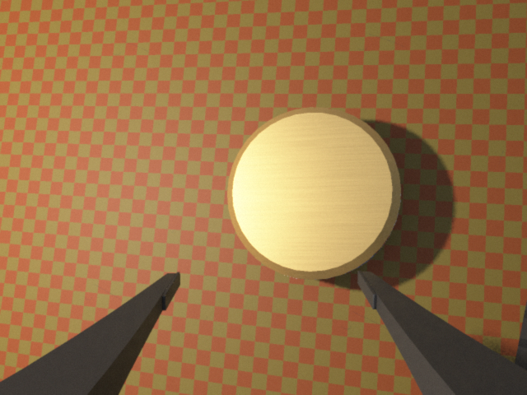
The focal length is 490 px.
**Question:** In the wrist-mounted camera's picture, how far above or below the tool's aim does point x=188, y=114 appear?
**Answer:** 5.5 centimeters up relative to the gripper axis.

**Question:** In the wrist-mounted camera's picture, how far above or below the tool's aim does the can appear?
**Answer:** 1.6 centimeters up relative to the gripper axis.

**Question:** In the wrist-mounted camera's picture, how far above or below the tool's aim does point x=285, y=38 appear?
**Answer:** 9.9 centimeters up relative to the gripper axis.

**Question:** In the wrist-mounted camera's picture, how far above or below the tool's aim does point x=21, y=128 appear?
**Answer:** 4.7 centimeters up relative to the gripper axis.

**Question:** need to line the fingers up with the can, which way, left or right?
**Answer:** Hmm, right.

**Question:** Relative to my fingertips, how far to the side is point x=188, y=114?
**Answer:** Probably 4.8 centimeters left.

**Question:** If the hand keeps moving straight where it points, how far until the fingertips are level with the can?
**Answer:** 8.1 centimeters along the approach axis.

